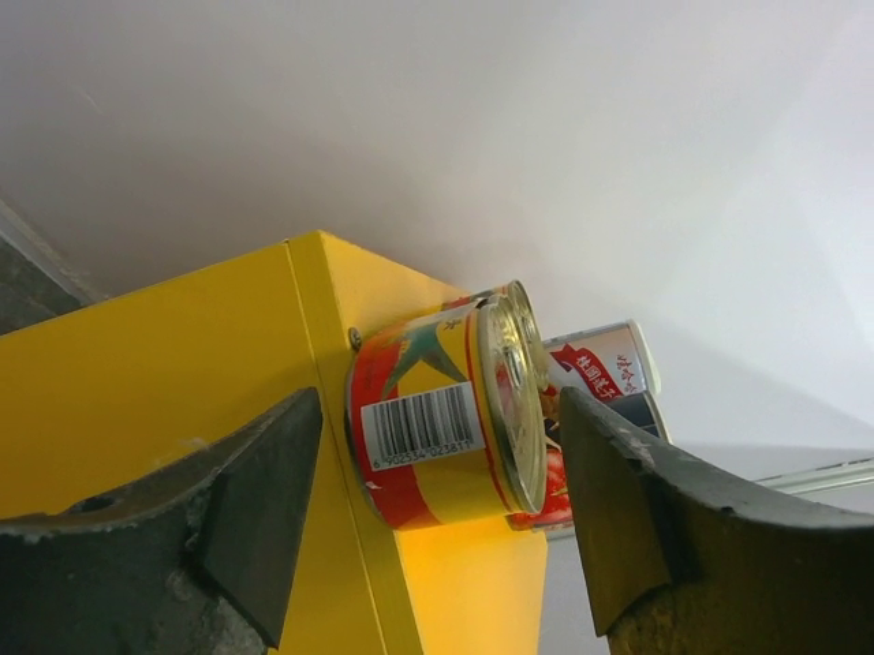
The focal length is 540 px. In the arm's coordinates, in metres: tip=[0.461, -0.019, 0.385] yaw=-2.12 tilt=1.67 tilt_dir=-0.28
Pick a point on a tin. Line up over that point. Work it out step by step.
Tin: at (447, 442)
Going straight down, the gripper lands at: (436, 395)
Offset right in the image ≈ 0.008 m
Offset up in the image ≈ -0.011 m
Image right, in the arm's axes = (cos(yaw), sin(yaw)) = (cos(-2.12), sin(-2.12)) = (-0.522, -0.853)
Image up, in the arm's axes = (-sin(yaw), cos(yaw)) = (0.853, -0.522)
Move = offset right × image right + offset up × image up = 0.008 × (-0.522, -0.853) + (-0.011) × (0.853, -0.522) = (-0.014, -0.001) m
New position = tip + move = (0.461, -0.019) + (-0.014, -0.001) = (0.447, -0.020) m
Distance to move = √((-0.014)² + (-0.001)²) = 0.014 m
Lined up to begin with (within 0.02 m)? 0.014 < 0.02, so yes
